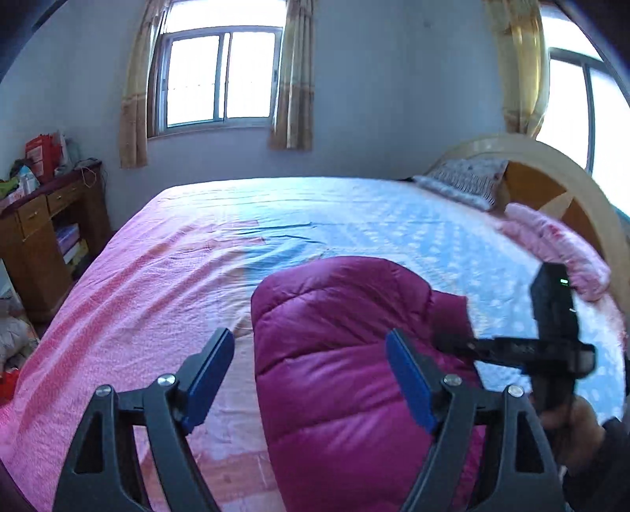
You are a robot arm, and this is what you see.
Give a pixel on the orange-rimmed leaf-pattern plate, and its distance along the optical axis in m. This image doesn't seem to have an orange-rimmed leaf-pattern plate in it.
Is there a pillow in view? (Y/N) Y
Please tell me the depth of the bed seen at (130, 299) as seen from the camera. About 0.3 metres from the camera.
